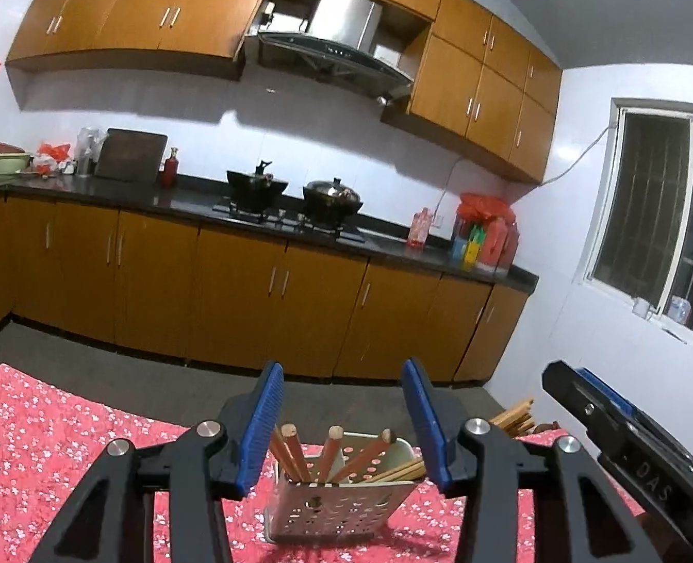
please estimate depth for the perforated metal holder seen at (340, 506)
Around 0.244 m.
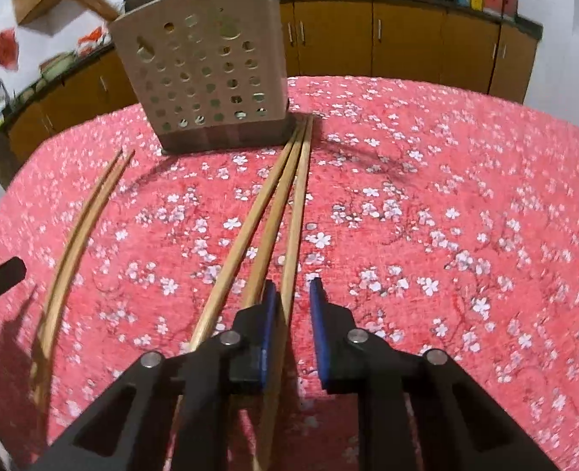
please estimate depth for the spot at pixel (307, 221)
Around 0.160 m.
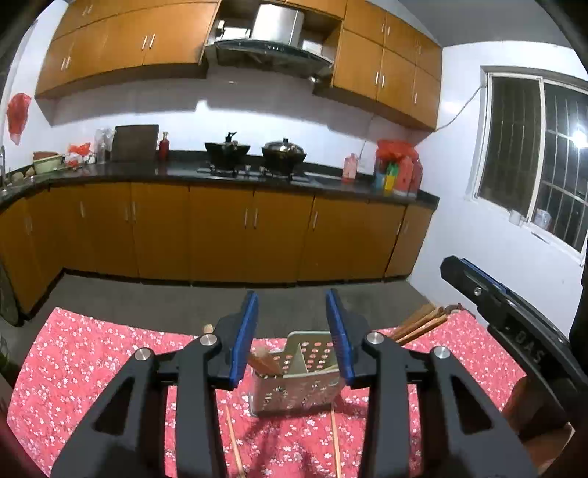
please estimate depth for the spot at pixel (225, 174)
Around 1.282 m.
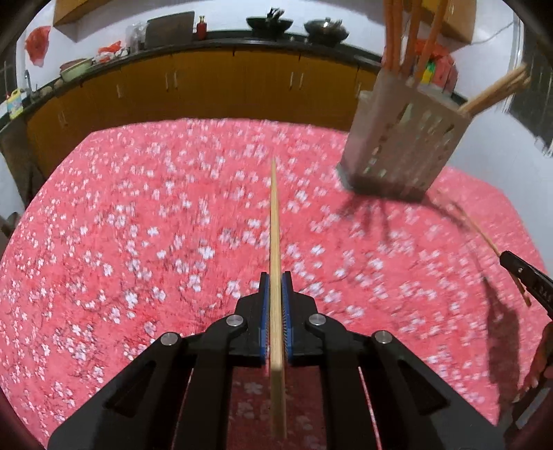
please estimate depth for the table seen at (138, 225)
Around 0.171 m.
